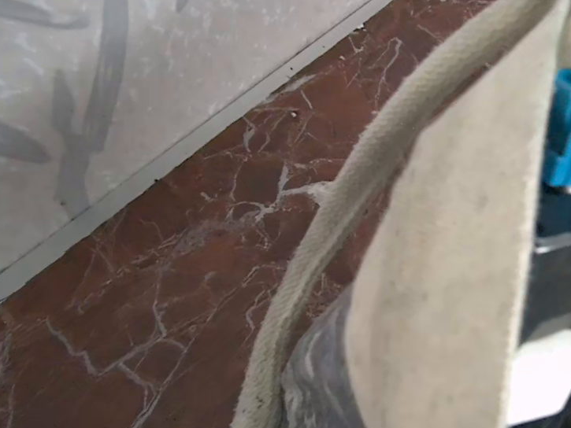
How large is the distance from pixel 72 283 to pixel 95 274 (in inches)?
0.60

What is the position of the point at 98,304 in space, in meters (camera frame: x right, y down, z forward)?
(-0.122, 0.059, 0.416)

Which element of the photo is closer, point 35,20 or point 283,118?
point 35,20

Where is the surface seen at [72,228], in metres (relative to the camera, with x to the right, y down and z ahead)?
(-0.154, 0.011, 0.464)

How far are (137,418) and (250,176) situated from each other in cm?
18.5

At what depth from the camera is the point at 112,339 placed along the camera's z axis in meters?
0.402

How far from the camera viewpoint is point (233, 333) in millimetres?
396

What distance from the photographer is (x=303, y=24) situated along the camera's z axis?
533 mm

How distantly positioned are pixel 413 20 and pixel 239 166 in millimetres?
237

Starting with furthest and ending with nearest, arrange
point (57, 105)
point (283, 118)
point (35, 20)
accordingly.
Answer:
point (283, 118), point (57, 105), point (35, 20)

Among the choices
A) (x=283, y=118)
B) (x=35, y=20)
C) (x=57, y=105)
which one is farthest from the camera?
(x=283, y=118)

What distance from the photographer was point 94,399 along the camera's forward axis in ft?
1.259

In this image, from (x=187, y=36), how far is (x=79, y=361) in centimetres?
23.4

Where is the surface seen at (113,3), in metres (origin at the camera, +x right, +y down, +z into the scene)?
(-0.105, -0.129, 0.392)

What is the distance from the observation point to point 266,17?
49.4 centimetres

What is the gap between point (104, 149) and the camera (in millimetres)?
456

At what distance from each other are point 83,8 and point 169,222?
146mm

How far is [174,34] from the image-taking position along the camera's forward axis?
1.440 ft

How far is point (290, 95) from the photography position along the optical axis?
1.631 ft

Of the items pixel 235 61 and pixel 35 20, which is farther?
pixel 235 61

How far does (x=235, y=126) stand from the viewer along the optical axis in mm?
483

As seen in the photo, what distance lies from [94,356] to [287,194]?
170 mm
